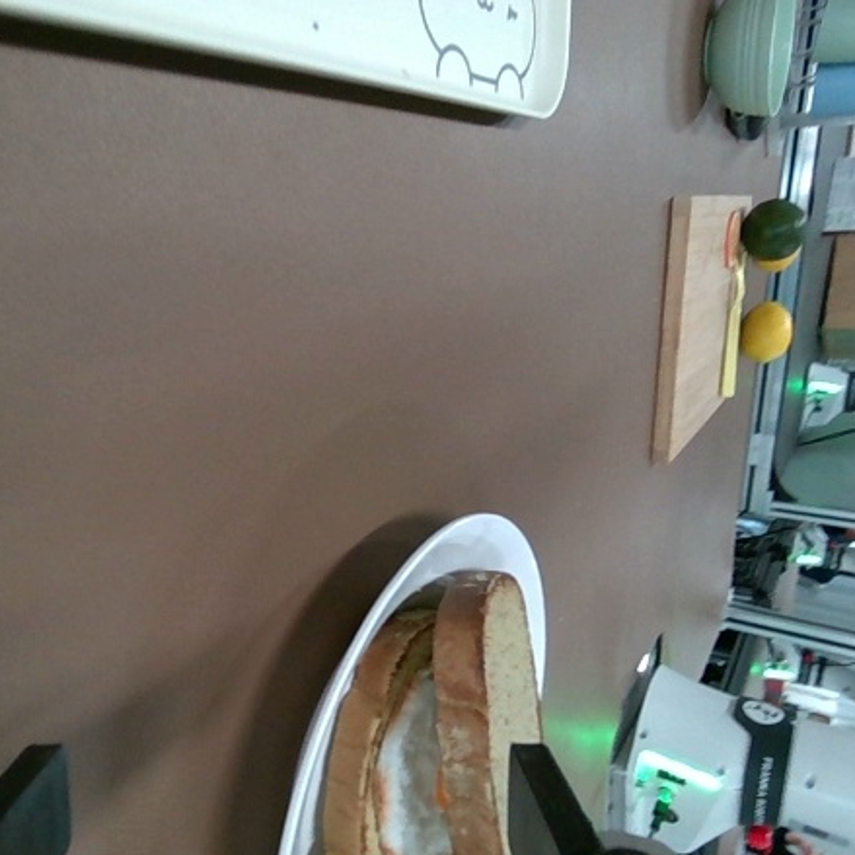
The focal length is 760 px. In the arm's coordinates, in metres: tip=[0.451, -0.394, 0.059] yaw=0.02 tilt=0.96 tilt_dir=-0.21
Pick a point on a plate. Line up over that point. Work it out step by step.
Plate: at (483, 544)
Spot straight below the gripper: (110, 678)
Gap right in the image ≈ 0.179 m
Gap up in the image ≈ -0.015 m (measured parallel to the ground, though from here the point appears above the landing spot)
Image right, in the arm's axes = (cos(yaw), sin(yaw)) = (cos(0.02), sin(0.02)) = (1.000, 0.020)
Image up, in the arm's axes = (-sin(yaw), cos(yaw)) = (-0.020, 1.000)
Move = gap right × image right + gap up × image up = 0.179 × (1.000, 0.020) + (-0.015) × (-0.020, 1.000) = (0.179, -0.011) m
Goal = tip + move = (0.451, -0.394) + (0.179, -0.011) = (0.630, -0.405) m
Length of the move = √(0.179² + (-0.011)²) = 0.179 m
Lined up already (within 0.02 m)? 0.179 ≥ 0.02, so no
